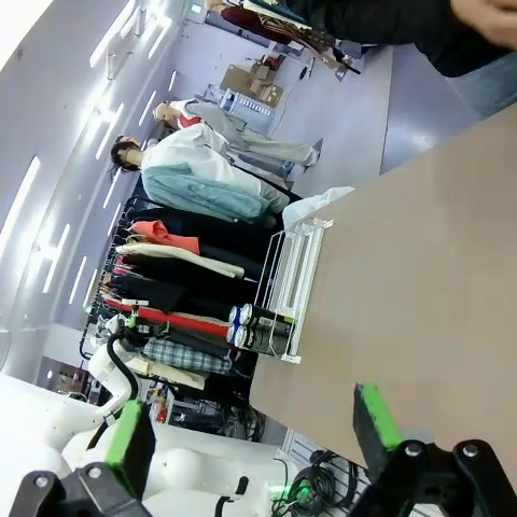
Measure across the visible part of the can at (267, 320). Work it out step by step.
Physical span: about 13.8 cm
Endpoints: (239, 312), (291, 328)
Apparent span = sqrt((291 - 239)^2 + (328 - 312)^2) = 54 px
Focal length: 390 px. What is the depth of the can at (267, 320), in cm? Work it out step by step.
Distance = focal length * physical span / apparent span = 390 * 13.8 / 54 = 99.7 cm
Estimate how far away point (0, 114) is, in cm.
243.6
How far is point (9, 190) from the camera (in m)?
2.926
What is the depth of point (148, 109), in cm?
550.0
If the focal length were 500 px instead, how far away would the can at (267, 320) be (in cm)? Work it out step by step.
Distance = focal length * physical span / apparent span = 500 * 13.8 / 54 = 127.8 cm
